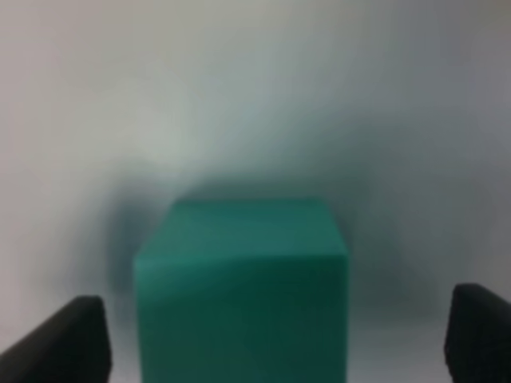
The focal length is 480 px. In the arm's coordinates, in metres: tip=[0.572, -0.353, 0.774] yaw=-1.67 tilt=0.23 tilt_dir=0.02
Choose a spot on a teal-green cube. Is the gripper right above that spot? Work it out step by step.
Teal-green cube: at (243, 288)
Spot straight below the gripper: (267, 312)
Gap right in the image: about -0.006 m
Gap up in the image: about 0.012 m
Image right, in the arm's axes = (cos(yaw), sin(yaw)) = (cos(-1.67), sin(-1.67)) = (-0.099, -0.995)
Image up, in the arm's axes = (-sin(yaw), cos(yaw)) = (0.995, -0.099)
Move = gap right * image right + gap up * image up = -0.006 * (-0.099, -0.995) + 0.012 * (0.995, -0.099) = (0.013, 0.005) m
New position = tip + move = (0.572, -0.353) + (0.013, 0.005) = (0.585, -0.348) m
Length of the move = sqrt(0.013^2 + 0.005^2) = 0.014 m
Lined up (within 0.02 m)? 0.014 < 0.02, so yes
